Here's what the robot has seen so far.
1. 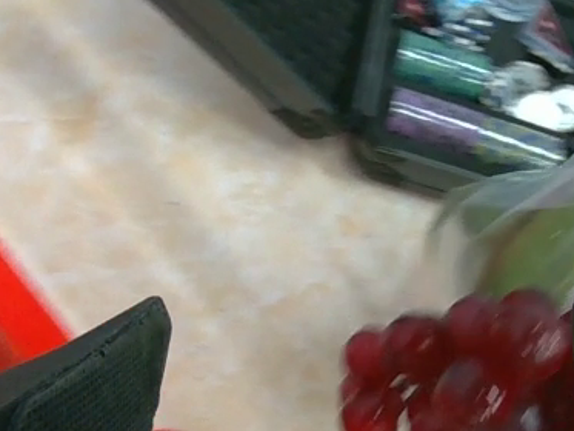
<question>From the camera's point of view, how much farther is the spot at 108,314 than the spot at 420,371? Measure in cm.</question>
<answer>23.1</answer>
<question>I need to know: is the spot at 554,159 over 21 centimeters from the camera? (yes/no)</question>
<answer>yes</answer>
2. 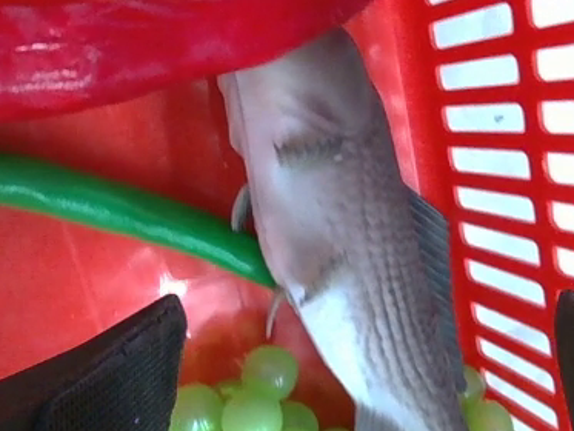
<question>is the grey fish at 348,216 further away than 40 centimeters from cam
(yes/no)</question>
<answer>no</answer>
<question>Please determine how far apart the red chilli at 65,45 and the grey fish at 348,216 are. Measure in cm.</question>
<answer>8.4</answer>
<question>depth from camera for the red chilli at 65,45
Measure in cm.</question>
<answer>16.9</answer>
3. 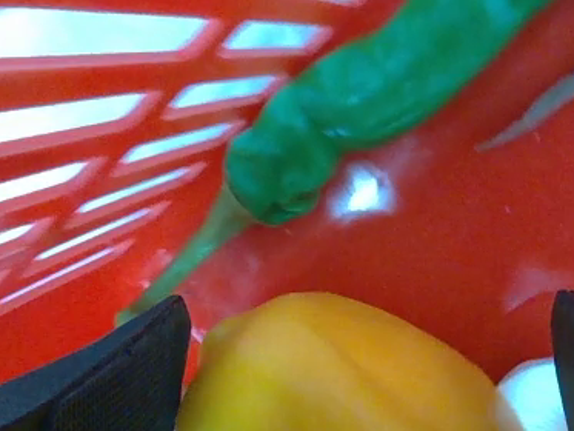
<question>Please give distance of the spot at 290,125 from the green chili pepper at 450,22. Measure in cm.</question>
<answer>4.2</answer>
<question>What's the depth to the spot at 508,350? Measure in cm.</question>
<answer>16.3</answer>
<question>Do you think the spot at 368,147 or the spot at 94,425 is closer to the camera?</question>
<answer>spot at 94,425</answer>
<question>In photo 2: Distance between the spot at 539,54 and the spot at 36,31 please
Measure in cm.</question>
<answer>12.6</answer>
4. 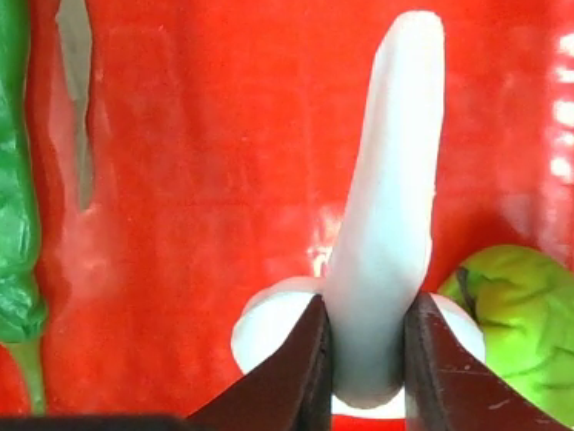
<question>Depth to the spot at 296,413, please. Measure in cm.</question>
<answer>8.2</answer>
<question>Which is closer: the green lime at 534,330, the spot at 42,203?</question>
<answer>green lime at 534,330</answer>
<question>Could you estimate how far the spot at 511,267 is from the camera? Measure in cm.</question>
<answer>23.4</answer>
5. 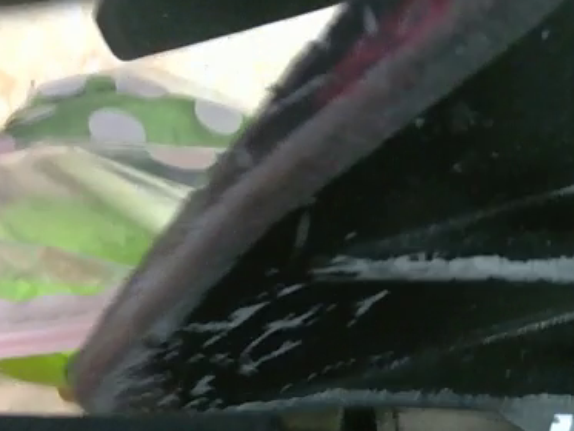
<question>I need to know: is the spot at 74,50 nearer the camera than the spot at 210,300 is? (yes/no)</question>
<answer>no</answer>
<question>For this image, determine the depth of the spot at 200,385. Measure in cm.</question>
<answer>7.6</answer>
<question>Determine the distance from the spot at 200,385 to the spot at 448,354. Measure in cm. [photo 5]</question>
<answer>2.8</answer>
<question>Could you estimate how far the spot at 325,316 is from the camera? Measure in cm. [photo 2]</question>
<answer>19.0</answer>
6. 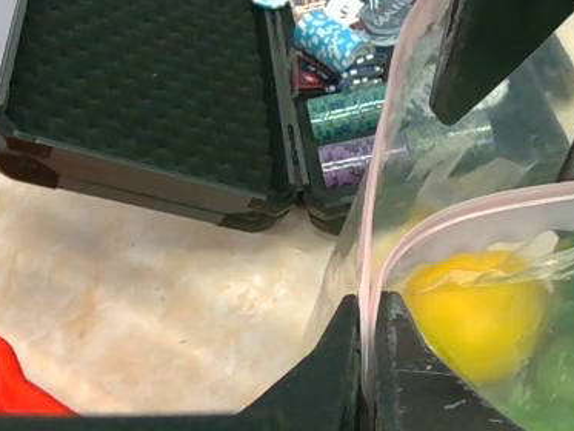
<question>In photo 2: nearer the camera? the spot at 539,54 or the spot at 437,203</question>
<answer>spot at 539,54</answer>
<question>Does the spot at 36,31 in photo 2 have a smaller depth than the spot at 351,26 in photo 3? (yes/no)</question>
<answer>no</answer>
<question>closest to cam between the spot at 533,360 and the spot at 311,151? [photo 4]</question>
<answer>spot at 533,360</answer>
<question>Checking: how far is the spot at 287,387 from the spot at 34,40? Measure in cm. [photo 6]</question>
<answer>47.1</answer>
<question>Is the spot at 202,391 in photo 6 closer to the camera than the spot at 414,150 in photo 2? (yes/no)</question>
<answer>no</answer>
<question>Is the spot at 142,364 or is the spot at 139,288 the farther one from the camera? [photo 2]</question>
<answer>spot at 139,288</answer>
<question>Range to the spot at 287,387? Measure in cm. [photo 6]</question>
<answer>9.2</answer>
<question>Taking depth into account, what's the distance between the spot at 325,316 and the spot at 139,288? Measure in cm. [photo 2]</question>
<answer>6.6</answer>
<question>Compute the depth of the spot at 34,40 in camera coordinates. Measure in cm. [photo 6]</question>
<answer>50.2</answer>
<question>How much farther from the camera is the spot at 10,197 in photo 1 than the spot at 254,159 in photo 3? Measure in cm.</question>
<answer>30.0</answer>
